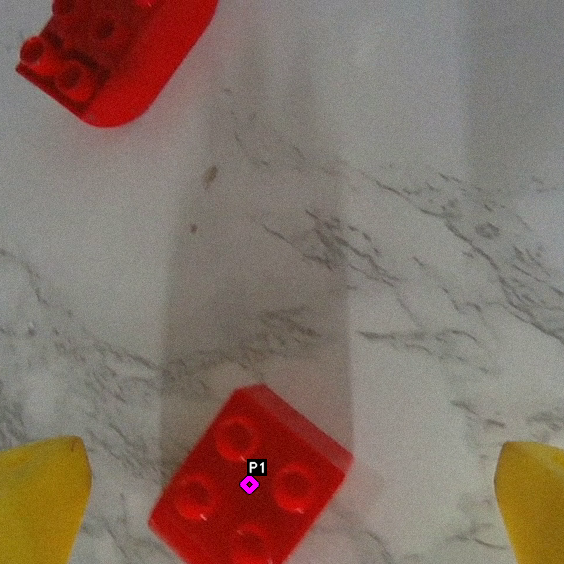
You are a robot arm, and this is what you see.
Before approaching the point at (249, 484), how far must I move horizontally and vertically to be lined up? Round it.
1 cm to the left and 1 cm down
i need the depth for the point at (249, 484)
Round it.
10 cm
